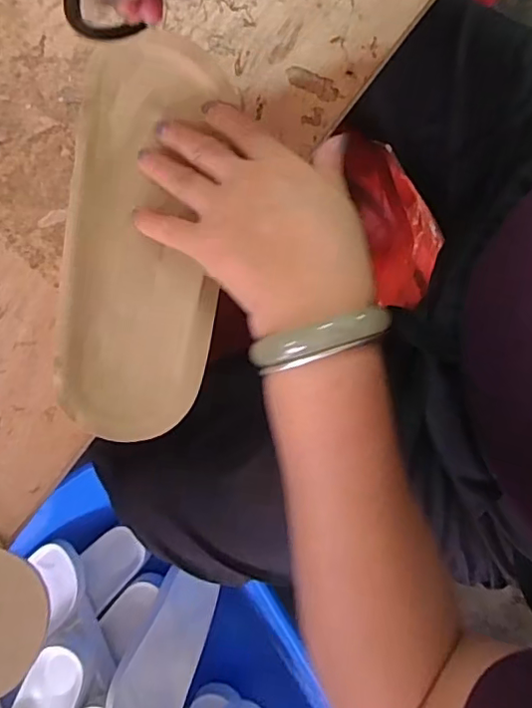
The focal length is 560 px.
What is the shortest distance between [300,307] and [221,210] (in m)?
0.070

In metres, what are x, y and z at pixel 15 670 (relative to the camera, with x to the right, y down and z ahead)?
(-0.141, 0.178, 0.336)

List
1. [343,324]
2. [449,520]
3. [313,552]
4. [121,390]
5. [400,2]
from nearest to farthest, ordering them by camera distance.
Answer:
[343,324], [313,552], [121,390], [400,2], [449,520]

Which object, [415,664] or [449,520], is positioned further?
[449,520]

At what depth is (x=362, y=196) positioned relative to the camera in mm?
931

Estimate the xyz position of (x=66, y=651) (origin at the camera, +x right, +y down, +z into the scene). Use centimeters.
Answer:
(-25.9, 38.6, 77.0)

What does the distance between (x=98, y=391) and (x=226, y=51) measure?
24.5 centimetres

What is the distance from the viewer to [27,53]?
1.245 ft

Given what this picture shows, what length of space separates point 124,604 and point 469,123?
0.752 metres

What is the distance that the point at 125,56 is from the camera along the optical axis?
1.134ft

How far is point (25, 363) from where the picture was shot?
1.168ft

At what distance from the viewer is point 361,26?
1.211 feet

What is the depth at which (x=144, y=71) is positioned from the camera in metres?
0.347

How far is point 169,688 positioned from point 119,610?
12.0cm

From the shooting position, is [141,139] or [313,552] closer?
[313,552]

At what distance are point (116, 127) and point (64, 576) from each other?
0.656 m

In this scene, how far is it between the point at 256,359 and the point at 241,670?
71.6 centimetres

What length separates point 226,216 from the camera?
11.07 inches

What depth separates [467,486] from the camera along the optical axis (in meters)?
0.423

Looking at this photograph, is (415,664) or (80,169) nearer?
(415,664)

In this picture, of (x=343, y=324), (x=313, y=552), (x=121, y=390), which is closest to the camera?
(x=343, y=324)

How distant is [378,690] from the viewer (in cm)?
27.7

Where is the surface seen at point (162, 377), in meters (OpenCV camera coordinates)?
(-0.058, 0.013, 0.319)
